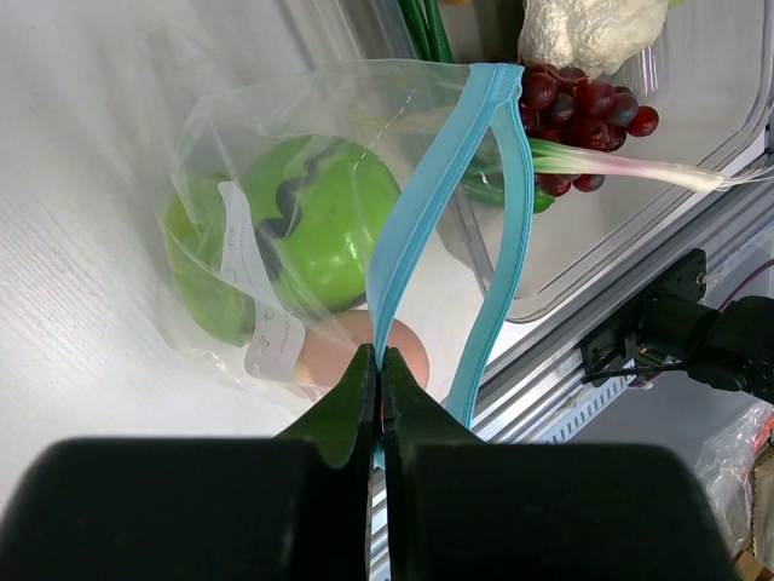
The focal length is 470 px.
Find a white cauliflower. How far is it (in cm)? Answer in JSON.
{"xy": [589, 35], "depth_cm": 27.1}
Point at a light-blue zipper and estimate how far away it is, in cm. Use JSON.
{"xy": [426, 202], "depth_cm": 11.5}
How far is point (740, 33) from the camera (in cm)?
45.7
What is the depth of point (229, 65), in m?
0.26
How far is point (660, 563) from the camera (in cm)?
2.8
